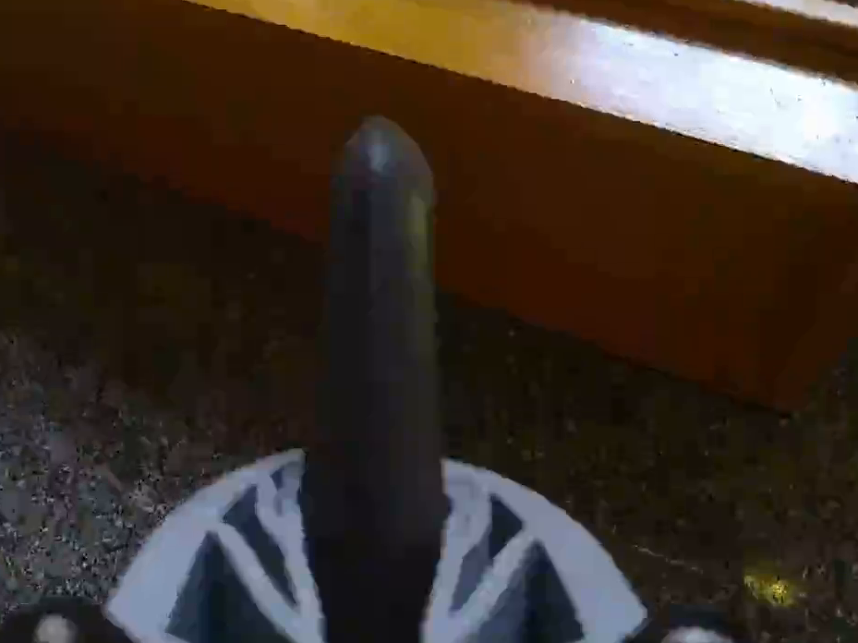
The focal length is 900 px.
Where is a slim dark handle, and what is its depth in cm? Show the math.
Location: (376, 489)
Opposite edges: (303, 476), (441, 476)
Apparent span = 441 - 303 = 138 px
Actual span: about 1.6 cm
Depth = focal length * actual span / apparent span = 900 * 1.6 / 138 = 10.4 cm
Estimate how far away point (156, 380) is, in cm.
66.6
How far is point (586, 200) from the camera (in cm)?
44.5
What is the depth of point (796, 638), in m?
0.504
